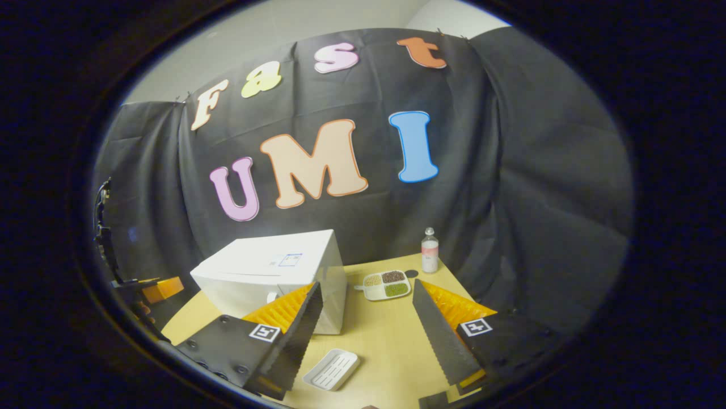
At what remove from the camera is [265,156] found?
1.969ft

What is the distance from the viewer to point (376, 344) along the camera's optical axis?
0.339m

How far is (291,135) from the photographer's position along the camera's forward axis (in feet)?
1.892

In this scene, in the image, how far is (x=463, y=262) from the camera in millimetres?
789

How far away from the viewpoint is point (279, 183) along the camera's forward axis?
0.632 m

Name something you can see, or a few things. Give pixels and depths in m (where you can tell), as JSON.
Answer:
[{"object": "divided food plate", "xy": [387, 284], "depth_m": 0.577}, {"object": "white ridged tray", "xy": [332, 369]}, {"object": "table", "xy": [391, 335], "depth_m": 0.363}, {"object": "microwave", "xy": [266, 273], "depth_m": 0.347}, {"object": "small bottle", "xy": [430, 250], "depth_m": 0.572}]

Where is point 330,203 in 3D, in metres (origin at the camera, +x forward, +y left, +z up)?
(0.668, 0.119, 0.029)

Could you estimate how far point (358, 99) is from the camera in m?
0.552

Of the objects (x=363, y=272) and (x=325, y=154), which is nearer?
(x=325, y=154)

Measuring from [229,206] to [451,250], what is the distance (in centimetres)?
104.3

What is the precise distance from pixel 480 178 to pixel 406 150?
14.36 inches

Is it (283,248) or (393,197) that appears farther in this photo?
(393,197)

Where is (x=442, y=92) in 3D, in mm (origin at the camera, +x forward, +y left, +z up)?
(547, -330, 550)

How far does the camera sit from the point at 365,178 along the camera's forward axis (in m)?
0.645

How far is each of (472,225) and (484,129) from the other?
50.8 cm

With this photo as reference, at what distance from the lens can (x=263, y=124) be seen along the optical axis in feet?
1.837

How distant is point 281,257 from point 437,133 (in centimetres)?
71.0

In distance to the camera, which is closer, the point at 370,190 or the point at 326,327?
the point at 326,327
